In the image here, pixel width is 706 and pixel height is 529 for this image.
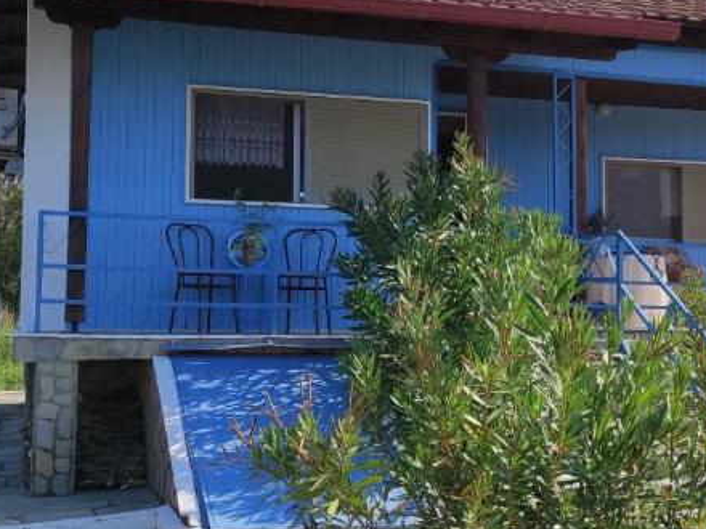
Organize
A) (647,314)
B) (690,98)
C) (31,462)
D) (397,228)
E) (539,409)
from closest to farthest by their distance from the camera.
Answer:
(539,409)
(397,228)
(31,462)
(647,314)
(690,98)

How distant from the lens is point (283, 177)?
9.56 meters

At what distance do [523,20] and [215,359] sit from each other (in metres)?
3.71

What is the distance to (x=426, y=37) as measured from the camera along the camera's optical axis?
892 centimetres

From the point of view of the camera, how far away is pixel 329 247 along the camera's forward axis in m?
9.24

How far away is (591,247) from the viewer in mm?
9289

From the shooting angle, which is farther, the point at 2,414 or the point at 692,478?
the point at 2,414

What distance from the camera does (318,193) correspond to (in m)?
9.54

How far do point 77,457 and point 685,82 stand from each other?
21.8ft

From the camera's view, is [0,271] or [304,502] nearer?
[304,502]

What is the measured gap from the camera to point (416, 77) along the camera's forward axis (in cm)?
978

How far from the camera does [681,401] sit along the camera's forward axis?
11.7 ft

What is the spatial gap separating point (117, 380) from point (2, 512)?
168cm

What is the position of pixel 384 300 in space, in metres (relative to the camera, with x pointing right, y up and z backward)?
(0.16, -0.18, -5.23)

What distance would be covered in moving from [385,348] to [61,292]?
4.60m

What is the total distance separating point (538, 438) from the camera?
3602 mm

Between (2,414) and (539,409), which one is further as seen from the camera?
(2,414)

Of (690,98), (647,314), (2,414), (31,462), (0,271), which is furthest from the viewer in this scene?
(0,271)

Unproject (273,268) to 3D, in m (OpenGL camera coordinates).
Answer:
(-0.66, -0.03, -9.02)

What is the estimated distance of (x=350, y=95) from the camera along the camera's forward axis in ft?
31.4

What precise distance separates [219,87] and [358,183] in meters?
1.51

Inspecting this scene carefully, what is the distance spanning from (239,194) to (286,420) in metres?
2.83

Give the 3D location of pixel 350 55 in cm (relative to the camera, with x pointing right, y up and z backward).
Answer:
(-1, 189, -960)
